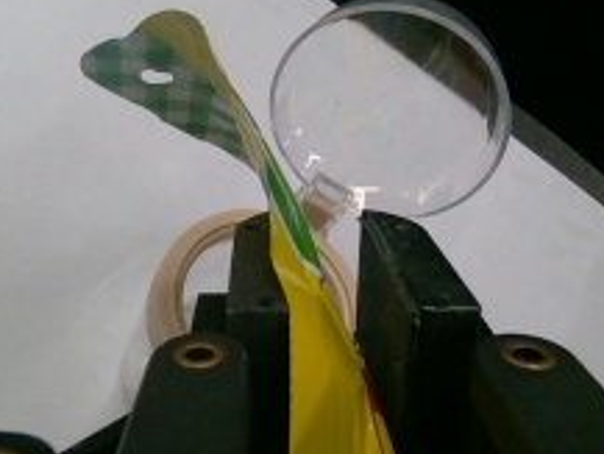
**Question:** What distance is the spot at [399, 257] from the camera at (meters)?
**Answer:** Approximately 0.093m

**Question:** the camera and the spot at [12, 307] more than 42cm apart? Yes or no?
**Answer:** No

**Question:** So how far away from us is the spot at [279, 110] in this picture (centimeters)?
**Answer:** Approximately 21.3cm

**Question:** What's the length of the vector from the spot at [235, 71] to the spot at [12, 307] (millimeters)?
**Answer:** Approximately 208mm

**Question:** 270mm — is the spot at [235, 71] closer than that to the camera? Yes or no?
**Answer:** No

